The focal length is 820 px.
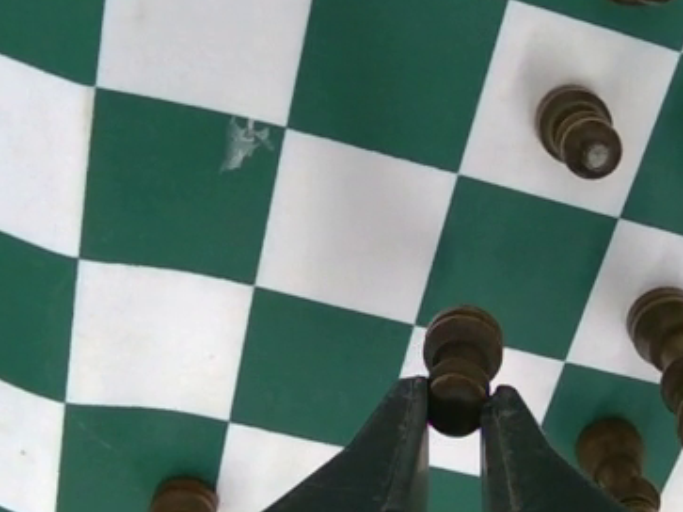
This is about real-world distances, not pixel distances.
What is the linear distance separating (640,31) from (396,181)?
5.9 cm

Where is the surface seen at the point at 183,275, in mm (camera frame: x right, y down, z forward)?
(-34, 5, 188)

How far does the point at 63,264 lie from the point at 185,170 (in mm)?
36

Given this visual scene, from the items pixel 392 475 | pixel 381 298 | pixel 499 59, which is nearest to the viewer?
pixel 392 475

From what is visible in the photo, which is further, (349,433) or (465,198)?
(349,433)

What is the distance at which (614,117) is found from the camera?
0.542 feet

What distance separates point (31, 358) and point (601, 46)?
5.69 inches

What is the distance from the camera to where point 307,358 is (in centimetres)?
19.3

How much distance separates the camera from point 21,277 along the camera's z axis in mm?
191

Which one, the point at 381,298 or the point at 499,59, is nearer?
the point at 499,59

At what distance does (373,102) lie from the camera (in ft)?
0.56

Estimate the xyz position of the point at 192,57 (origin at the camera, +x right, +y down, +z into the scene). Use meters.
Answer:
(-0.028, -0.039, 0.170)

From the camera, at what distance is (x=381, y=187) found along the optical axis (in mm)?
176

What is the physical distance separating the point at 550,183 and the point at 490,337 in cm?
4.1

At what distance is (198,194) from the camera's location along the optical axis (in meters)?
0.18

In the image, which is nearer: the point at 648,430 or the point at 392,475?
the point at 392,475

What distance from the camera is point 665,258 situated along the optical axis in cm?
17.5

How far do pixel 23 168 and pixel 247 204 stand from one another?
4.6 centimetres

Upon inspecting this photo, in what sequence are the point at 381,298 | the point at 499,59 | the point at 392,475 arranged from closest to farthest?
the point at 392,475 < the point at 499,59 < the point at 381,298

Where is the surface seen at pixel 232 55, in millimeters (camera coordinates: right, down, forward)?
(-21, -40, 169)

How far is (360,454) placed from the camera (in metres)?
0.10

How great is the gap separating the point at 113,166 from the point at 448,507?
0.375ft

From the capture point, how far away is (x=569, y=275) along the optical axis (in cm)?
17.9
